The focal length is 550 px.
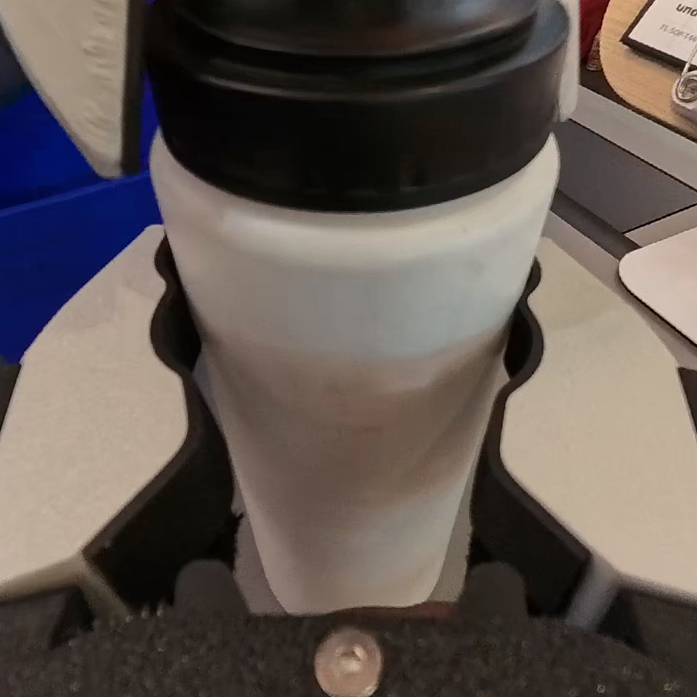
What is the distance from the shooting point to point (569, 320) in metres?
0.097

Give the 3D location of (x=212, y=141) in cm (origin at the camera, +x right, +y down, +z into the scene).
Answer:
(-1.8, -2.8, 7.1)

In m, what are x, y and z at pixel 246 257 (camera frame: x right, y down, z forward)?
(-0.015, -0.014, 0.079)

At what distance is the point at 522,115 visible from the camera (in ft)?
0.228

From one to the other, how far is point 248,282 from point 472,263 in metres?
0.034

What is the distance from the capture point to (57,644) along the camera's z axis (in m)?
0.059

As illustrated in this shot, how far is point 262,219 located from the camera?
75mm

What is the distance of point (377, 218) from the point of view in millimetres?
73

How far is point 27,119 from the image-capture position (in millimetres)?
357

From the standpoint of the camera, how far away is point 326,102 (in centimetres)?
6.1

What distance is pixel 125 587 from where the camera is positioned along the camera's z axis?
0.068 meters

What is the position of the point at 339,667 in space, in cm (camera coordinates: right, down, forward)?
(-0.1, 2.9, 5.6)

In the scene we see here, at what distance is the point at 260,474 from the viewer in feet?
0.419
